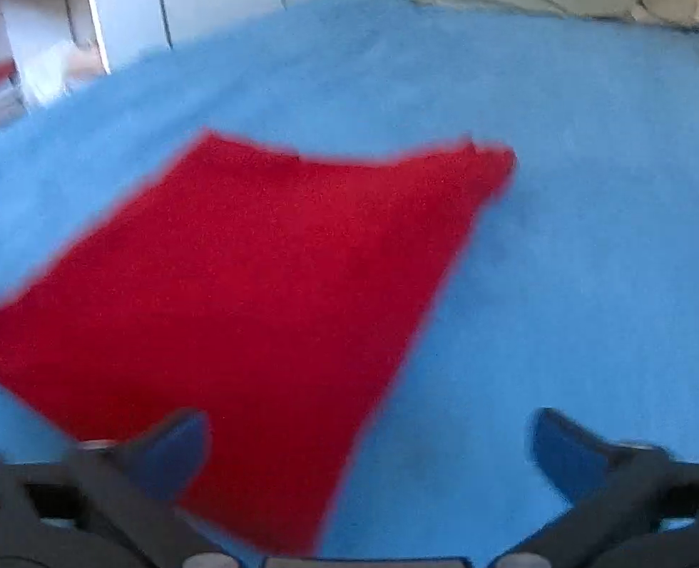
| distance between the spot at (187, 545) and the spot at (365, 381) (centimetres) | 13.8 |
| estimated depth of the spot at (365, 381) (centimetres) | 19.6 |
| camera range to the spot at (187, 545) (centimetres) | 6.1 |
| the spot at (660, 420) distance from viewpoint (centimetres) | 17.5 |
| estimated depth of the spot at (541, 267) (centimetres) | 26.5 |
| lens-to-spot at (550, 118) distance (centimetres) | 44.7 |
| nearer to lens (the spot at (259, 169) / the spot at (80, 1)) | spot at (259, 169) |
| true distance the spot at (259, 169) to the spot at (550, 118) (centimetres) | 27.9 |
